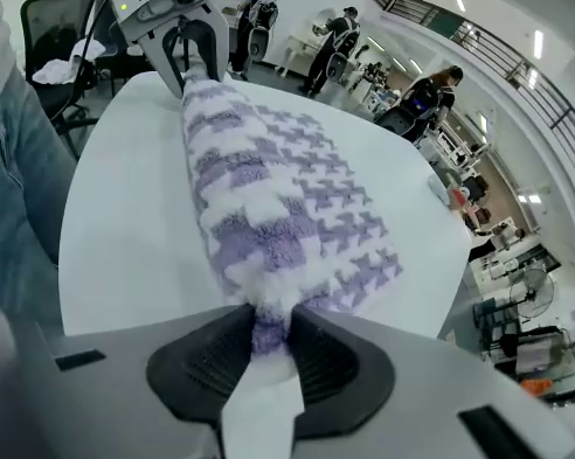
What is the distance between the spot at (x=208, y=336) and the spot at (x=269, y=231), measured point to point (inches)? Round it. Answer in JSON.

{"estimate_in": 3}

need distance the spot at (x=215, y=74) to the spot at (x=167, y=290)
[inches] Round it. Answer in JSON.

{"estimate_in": 10}

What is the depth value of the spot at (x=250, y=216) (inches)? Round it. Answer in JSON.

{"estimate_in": 5}

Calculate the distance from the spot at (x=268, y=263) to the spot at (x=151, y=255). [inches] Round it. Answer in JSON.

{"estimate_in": 4}

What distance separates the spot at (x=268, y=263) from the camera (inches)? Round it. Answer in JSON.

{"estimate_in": 4}

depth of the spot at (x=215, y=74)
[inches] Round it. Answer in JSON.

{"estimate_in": 7}

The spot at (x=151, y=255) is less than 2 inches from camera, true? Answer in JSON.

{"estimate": false}

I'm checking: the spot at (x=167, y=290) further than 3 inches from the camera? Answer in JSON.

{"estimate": true}

